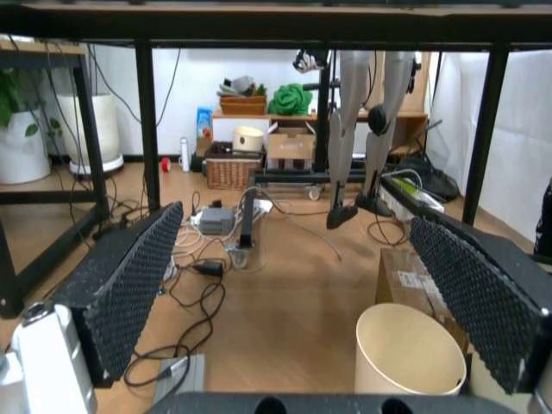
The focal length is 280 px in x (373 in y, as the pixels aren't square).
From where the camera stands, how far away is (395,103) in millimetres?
1207

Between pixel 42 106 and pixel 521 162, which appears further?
pixel 42 106

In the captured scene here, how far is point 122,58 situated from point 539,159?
2.895 meters

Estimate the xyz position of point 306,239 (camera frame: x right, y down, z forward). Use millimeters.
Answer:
(179, 128, 1565)

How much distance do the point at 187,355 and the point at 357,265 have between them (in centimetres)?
84.7

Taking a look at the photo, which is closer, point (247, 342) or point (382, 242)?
point (247, 342)

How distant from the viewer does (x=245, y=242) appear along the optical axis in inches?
49.64

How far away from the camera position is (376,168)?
1.342 metres

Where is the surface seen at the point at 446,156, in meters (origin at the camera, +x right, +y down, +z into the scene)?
(1.293, -0.294, 2.105)

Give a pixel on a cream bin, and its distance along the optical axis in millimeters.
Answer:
(410, 363), 721 millimeters

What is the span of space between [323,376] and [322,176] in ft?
4.104

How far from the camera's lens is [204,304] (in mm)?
1115

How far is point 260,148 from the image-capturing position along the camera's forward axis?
6.972 feet

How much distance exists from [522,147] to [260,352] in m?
1.577

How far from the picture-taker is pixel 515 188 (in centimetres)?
153.5

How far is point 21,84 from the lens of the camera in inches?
77.30

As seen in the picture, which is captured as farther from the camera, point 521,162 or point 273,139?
point 273,139

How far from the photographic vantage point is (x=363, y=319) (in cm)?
70.5
